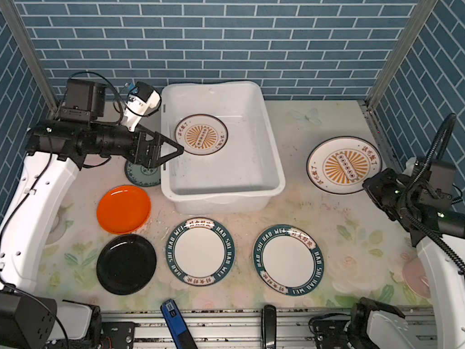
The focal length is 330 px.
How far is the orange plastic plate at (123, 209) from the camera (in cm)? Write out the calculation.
True size ≈ 15.7 cm
Endpoints: (96, 209), (150, 209)
Size in the image = 150 − 96 = 54 px
Distance = focal length × true size / size in the image = 330 × 15.7 / 54 = 95.9 cm
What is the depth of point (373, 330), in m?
0.631
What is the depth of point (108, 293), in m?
0.822
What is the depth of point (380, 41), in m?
1.077
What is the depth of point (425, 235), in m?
0.522
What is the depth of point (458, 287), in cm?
45.4
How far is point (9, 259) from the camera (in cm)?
40.6
